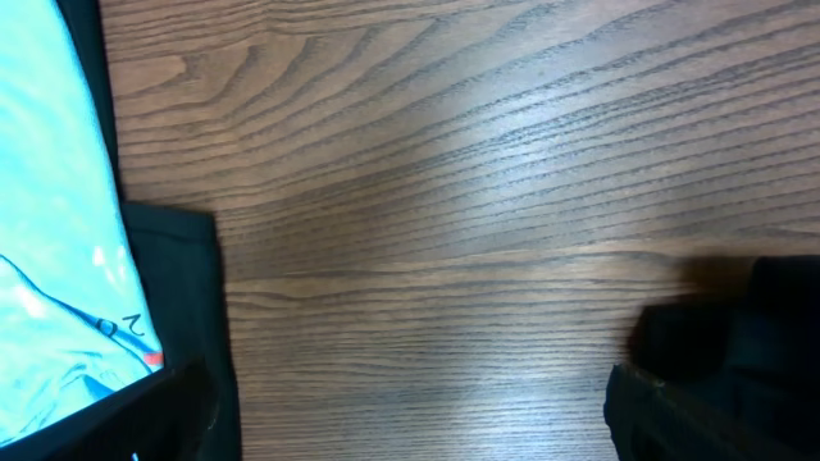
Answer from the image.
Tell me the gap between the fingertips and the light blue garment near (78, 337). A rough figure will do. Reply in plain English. The light blue garment near (78, 337) is located 9 inches from the end effector's fingertips.
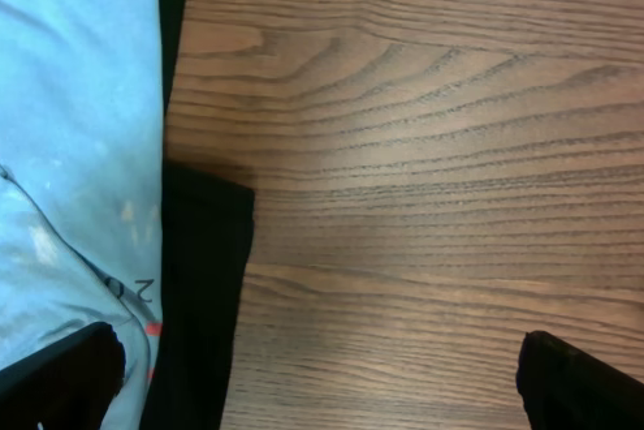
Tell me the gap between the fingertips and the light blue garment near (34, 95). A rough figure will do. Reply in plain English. The light blue garment near (34, 95) is located 8 inches from the end effector's fingertips.
